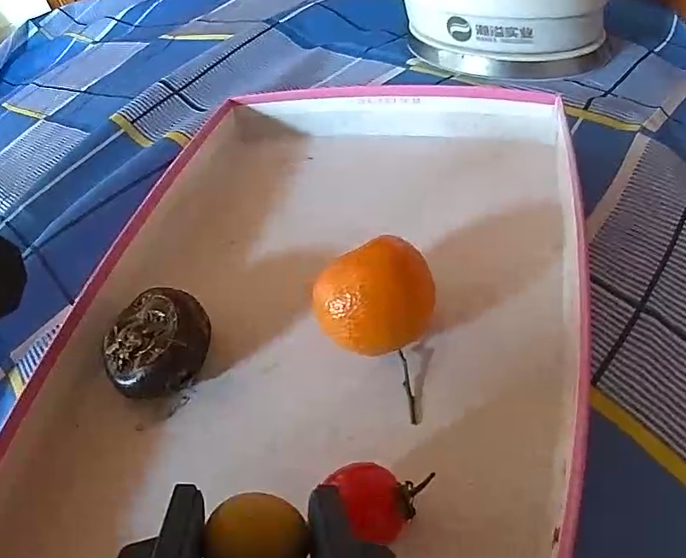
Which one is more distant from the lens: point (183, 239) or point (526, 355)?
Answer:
Point (183, 239)
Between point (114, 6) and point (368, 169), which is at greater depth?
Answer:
Point (114, 6)
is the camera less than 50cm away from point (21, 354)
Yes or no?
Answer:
Yes
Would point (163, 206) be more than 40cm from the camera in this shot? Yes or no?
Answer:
No
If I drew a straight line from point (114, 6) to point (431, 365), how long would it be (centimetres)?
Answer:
Approx. 75.0cm
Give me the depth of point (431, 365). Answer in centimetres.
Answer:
Approx. 17.9cm
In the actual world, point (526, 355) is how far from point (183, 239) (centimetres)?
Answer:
Approx. 16.7cm
